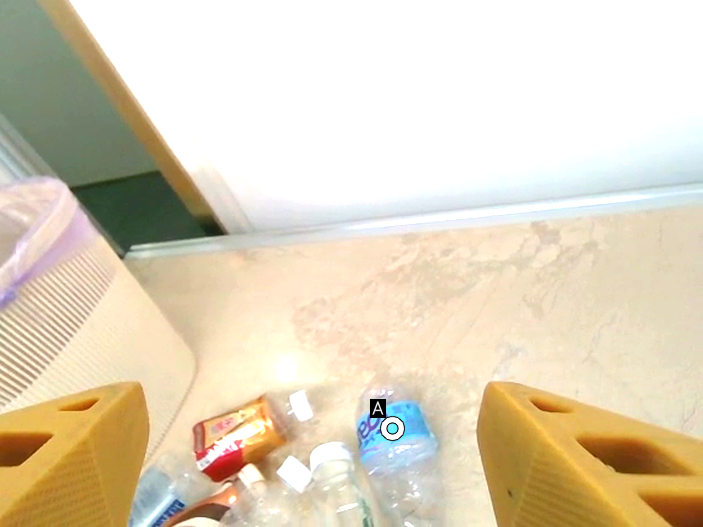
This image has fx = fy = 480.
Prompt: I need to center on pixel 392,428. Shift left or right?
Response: right

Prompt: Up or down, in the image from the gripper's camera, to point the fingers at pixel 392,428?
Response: down

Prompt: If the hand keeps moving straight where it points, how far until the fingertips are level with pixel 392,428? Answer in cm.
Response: 24.7

